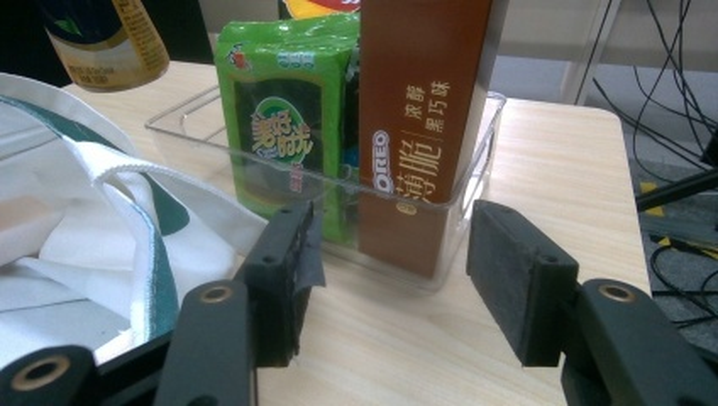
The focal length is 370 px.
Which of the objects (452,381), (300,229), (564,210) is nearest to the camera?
(300,229)

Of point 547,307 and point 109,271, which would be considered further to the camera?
point 109,271

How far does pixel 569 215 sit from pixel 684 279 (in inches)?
42.28

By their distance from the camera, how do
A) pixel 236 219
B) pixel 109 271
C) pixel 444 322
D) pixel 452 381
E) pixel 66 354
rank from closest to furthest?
pixel 66 354, pixel 236 219, pixel 452 381, pixel 444 322, pixel 109 271

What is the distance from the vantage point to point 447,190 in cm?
19.3

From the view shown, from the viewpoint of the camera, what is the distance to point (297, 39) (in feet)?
0.745

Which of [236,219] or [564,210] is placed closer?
[236,219]

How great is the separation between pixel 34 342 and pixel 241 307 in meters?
0.267

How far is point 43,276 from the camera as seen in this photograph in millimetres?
268

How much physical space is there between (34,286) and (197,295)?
0.289 metres

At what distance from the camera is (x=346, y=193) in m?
0.225

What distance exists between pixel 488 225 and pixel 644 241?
1.363m

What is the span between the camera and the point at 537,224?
0.967ft

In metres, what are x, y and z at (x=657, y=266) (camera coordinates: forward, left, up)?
(1.080, -0.884, -0.187)

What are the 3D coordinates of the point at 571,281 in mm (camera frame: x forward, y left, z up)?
(70, -40, -15)

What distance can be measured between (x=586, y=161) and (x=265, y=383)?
343mm

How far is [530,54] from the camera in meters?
1.423

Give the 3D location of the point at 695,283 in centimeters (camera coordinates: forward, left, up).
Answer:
(102.9, -94.5, -22.6)

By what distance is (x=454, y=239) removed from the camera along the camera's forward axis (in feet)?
0.805

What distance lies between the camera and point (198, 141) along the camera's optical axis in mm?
272

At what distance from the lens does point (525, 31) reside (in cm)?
137.4

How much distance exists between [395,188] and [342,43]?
90 millimetres
